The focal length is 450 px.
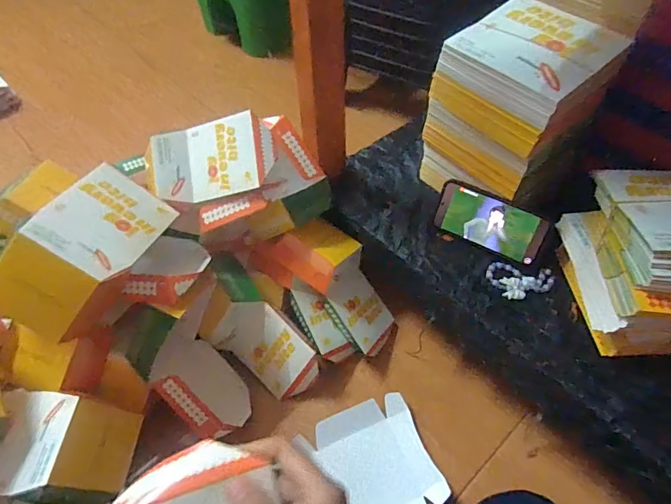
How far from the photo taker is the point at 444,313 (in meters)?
0.622

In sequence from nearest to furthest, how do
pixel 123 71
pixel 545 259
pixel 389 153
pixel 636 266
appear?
pixel 636 266 < pixel 545 259 < pixel 389 153 < pixel 123 71

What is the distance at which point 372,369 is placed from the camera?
695 mm

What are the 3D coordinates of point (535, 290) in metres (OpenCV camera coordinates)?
(0.274, 0.051, 0.596)

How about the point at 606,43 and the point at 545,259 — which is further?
the point at 545,259

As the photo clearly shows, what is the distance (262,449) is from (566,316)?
438 mm

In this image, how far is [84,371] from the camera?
0.570 meters

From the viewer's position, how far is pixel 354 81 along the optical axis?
1.146m

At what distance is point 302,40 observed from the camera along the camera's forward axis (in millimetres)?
551

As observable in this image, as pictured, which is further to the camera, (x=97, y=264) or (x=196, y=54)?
(x=196, y=54)

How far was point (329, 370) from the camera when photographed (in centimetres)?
68.2

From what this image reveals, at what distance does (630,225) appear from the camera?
46.5cm

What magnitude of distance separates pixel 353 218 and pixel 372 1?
1.912ft

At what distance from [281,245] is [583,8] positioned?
0.529 m

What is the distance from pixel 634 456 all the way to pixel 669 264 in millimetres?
240

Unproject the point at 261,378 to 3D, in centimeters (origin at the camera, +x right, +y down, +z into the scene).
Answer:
(-10.9, 18.8, 67.8)

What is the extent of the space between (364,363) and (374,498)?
0.186 meters

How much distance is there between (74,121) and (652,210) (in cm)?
122.5

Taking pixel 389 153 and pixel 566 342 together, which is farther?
pixel 389 153

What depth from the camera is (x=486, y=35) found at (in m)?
0.564

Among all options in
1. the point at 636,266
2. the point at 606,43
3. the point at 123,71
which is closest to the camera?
the point at 636,266

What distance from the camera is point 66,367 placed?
21.96 inches

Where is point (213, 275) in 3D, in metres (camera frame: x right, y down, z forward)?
(-0.175, 0.033, 0.656)
